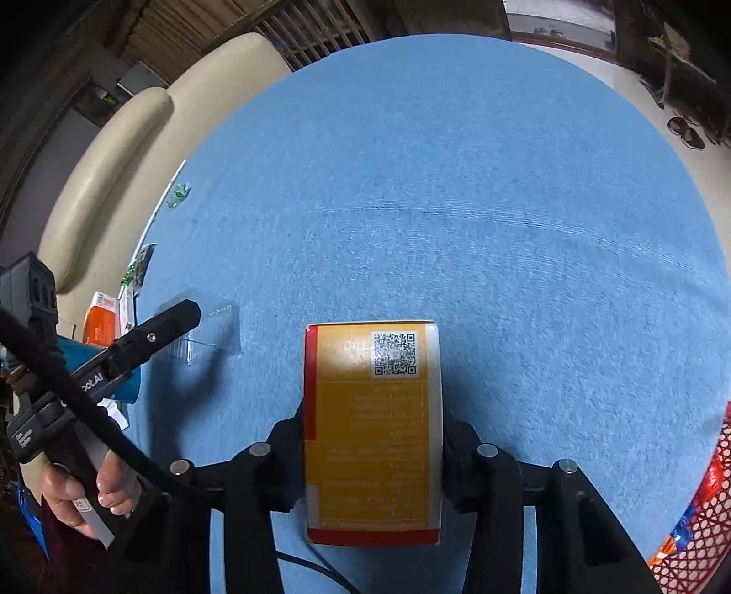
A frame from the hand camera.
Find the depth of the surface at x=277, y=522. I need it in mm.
144 mm from the camera.
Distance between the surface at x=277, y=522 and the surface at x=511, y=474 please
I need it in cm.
Best guess: 15.7 cm.
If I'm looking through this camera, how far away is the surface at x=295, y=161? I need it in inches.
9.7 in or so.
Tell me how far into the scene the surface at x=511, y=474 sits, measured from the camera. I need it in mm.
About 62 mm.
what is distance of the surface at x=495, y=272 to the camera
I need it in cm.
It's about 13.7 cm away.
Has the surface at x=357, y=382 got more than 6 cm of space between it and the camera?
Yes.
